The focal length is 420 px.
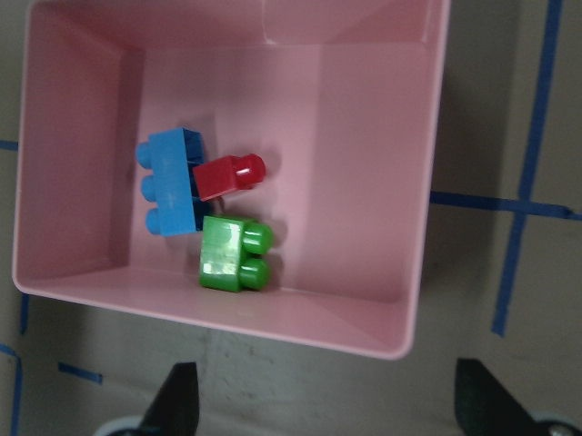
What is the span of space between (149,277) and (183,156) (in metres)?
0.12

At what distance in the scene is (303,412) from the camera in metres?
0.39

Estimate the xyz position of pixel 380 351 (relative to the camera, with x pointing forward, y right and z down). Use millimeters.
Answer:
(263, 54, 83)

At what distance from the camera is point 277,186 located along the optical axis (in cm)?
38.9

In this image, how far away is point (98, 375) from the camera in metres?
0.46

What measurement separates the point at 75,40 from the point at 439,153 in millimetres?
337

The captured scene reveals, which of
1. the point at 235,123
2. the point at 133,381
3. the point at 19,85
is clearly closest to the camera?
the point at 235,123

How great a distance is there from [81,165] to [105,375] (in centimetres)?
22.7

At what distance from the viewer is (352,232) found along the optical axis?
14.53 inches

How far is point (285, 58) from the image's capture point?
380 mm

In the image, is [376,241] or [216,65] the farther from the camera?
[216,65]

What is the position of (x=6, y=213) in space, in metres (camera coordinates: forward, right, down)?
(0.490, -0.333, -0.006)

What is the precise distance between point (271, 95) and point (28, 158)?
0.21m

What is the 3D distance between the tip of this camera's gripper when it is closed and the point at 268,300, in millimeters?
200

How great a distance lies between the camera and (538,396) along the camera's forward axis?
33.2 centimetres

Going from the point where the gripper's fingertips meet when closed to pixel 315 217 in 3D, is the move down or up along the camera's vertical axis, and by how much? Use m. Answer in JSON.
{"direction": "up", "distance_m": 0.058}

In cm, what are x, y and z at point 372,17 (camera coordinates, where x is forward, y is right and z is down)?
(31.4, 5.9, -14.9)

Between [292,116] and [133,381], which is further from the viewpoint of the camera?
[133,381]

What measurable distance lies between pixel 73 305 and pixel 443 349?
0.38 metres

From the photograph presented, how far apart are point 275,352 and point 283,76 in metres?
0.26

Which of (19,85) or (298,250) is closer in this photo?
(298,250)

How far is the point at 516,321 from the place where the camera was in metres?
0.34

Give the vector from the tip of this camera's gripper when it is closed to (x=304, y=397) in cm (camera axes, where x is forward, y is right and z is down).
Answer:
(23.0, -0.1, 10.8)

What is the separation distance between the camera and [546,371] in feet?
1.08

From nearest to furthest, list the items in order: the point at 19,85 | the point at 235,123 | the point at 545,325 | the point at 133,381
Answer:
the point at 545,325
the point at 235,123
the point at 133,381
the point at 19,85

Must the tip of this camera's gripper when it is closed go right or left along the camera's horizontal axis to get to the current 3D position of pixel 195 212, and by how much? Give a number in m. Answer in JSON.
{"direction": "left", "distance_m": 0.099}

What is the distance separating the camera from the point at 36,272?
0.36m
